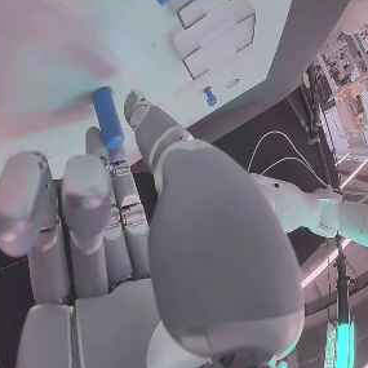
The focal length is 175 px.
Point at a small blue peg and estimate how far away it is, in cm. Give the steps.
Pixel: (106, 118)
Edge pixels: (101, 88), (116, 150)
Span in pixels = sqrt((116 - 101)**2 + (150 - 88)**2) = 64 px
Real span ~ 4.7 cm
Distance from the camera = focal length * real span / span in pixels = 175 * 4.7 / 64 = 12.9 cm
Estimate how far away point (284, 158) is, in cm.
62.5
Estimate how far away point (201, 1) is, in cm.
9.5
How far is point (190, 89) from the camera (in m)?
0.219
